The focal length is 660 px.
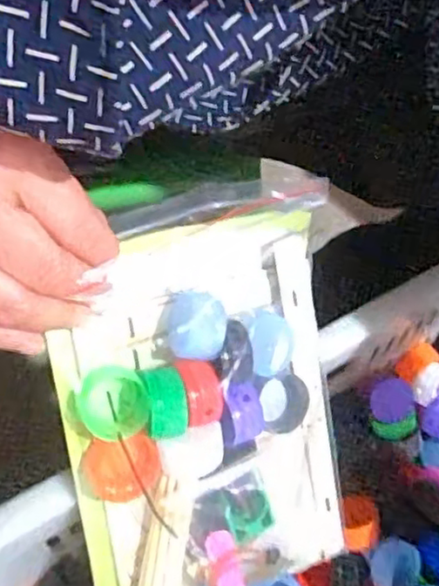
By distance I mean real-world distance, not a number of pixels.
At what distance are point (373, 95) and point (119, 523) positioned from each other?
0.946 ft

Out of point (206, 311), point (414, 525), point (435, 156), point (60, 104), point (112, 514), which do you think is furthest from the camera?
point (414, 525)

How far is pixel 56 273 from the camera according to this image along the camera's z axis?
0.262 meters

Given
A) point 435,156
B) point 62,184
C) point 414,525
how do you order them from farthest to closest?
point 414,525 → point 435,156 → point 62,184

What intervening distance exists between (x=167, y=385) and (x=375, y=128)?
218 mm

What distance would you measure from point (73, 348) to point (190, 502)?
0.098 m

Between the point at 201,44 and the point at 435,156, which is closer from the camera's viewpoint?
the point at 201,44

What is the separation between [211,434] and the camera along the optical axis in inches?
13.07

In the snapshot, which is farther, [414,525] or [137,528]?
[414,525]

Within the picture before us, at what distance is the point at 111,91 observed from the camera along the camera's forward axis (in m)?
0.191

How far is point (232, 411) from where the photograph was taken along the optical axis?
1.063 feet

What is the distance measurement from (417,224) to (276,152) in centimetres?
10.5

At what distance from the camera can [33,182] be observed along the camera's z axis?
0.813 ft

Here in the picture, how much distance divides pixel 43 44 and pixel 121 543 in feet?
0.852

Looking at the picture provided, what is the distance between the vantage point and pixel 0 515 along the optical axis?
12.96 inches

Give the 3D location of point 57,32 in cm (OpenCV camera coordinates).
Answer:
(-4.5, -7.2, 18.1)

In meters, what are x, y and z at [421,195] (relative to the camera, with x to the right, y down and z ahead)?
(0.127, -0.061, 0.405)

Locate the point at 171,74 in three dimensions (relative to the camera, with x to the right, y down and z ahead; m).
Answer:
(-0.016, -0.071, 0.211)

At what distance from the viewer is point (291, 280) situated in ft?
1.135

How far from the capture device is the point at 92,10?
6.92 inches

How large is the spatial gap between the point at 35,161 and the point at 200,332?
108 mm

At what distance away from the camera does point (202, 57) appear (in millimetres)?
216

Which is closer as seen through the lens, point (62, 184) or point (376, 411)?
point (62, 184)
